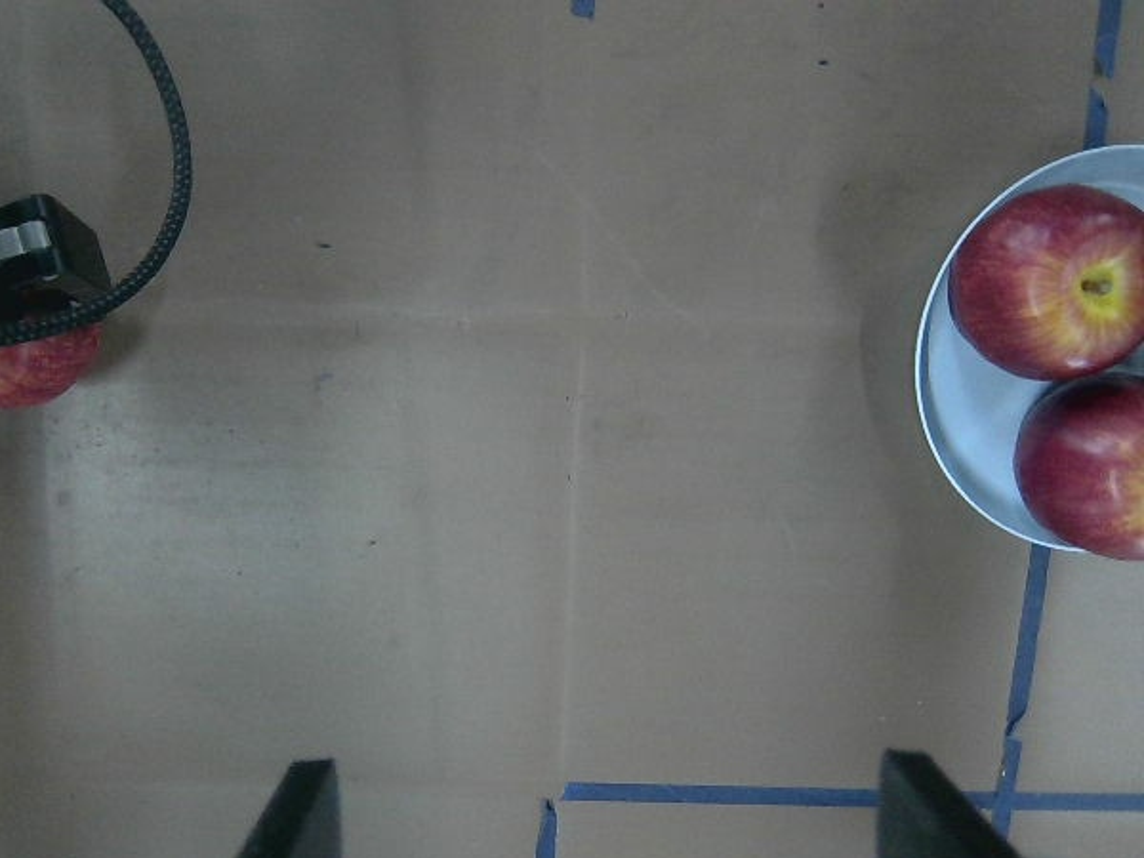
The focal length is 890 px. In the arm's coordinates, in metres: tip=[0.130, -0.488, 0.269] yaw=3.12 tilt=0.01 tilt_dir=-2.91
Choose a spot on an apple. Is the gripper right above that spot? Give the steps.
Apple: at (1049, 275)
Going straight down, the gripper lands at: (558, 516)
Gap right in the picture: about 0.192 m
Gap up in the picture: about 0.102 m
Picture right, in the arm's axes = (cos(yaw), sin(yaw)) = (cos(3.12), sin(3.12)) = (-1.000, 0.022)
Picture up, in the arm's axes = (-sin(yaw), cos(yaw)) = (-0.022, -1.000)
Move = gap right * picture right + gap up * picture up = 0.192 * (-1.000, 0.022) + 0.102 * (-0.022, -1.000) = (-0.194, -0.098) m
New position = tip + move = (0.130, -0.488) + (-0.194, -0.098) = (-0.064, -0.586) m
Length of the move = sqrt((-0.194)^2 + (-0.098)^2) = 0.217 m
Lined up (within 0.02 m)? 0.217 >= 0.02, so no
